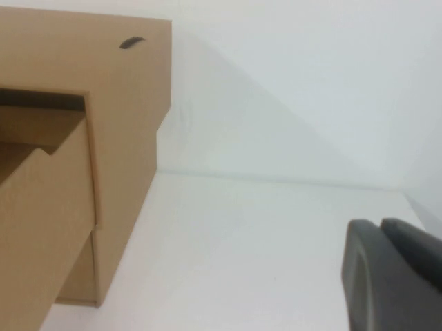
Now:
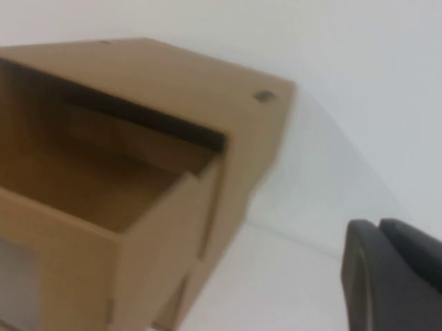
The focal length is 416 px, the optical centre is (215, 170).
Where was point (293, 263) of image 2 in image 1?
[211, 197]
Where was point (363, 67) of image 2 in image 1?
out of view
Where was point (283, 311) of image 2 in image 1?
[210, 245]
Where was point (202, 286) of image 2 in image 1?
[124, 249]
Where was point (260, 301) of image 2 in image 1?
[186, 244]
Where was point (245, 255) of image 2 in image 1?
[163, 204]
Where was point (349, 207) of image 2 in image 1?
[248, 129]
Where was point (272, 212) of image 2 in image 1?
[179, 155]
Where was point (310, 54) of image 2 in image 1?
out of view
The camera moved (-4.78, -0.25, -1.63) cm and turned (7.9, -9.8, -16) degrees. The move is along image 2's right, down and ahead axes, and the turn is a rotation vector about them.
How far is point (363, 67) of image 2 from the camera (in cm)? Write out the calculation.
In image 1: out of view, so can't triangulate
Depth by eye ≈ 64.6 cm
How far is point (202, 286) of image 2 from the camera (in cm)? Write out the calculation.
In image 1: (124, 249)
Lens distortion: small
With the camera's turn undone = (124, 249) rotated by (-7.9, 9.8, 16) degrees = (168, 288)
Shift in x = 168 - 202 = -34 px
Pixels from centre = 168 - 215 = -47 px
Depth = (focal length · move right - pixels from centre · move ahead) / shift = (416 · (-4.78) - (-47) · (-1.63)) / (-34) = (-1988.48 - 76.61) / (-34) = -2065.09 / (-34) = 60.7 cm
